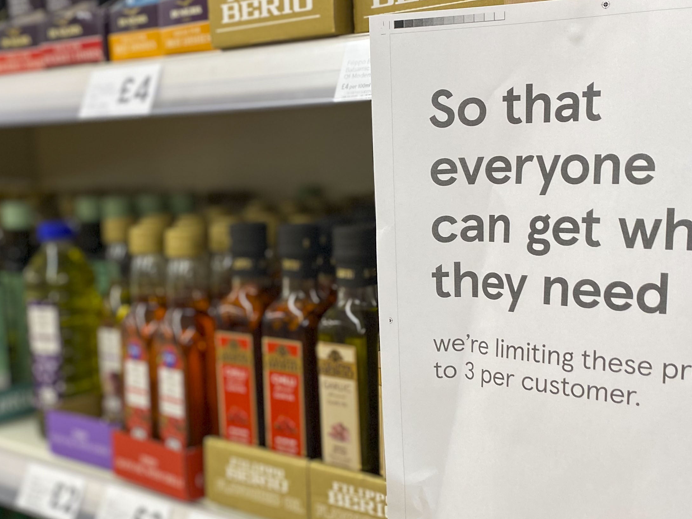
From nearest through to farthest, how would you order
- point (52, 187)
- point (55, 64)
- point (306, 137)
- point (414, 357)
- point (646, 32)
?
point (646, 32) → point (414, 357) → point (55, 64) → point (306, 137) → point (52, 187)

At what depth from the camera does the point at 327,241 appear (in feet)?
3.42

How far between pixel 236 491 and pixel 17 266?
711mm

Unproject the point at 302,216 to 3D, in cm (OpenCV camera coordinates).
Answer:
(-7, -6, 125)

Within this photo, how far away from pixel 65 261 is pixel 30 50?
0.34 meters

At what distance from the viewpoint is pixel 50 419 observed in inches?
46.7

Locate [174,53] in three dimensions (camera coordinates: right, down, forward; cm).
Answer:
(-21, -25, 102)

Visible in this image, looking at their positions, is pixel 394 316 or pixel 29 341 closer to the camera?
pixel 394 316

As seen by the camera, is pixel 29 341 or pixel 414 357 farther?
pixel 29 341

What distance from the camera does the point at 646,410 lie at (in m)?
0.56

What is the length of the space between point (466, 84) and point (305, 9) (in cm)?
31

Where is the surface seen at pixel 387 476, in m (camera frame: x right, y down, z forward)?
(0.03, 0.17, 0.66)

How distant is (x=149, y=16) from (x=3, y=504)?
2.72 feet

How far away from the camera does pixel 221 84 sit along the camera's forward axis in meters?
0.91

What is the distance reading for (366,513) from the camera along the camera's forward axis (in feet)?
2.85

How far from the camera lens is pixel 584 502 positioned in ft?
1.91

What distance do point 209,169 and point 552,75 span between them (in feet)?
4.38

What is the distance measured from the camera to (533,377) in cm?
59

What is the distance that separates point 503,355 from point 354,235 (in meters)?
0.31

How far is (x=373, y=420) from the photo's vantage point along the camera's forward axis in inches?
35.6

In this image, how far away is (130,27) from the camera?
1062 millimetres

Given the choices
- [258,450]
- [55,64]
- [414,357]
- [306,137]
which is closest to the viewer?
[414,357]

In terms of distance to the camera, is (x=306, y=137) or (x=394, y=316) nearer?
(x=394, y=316)
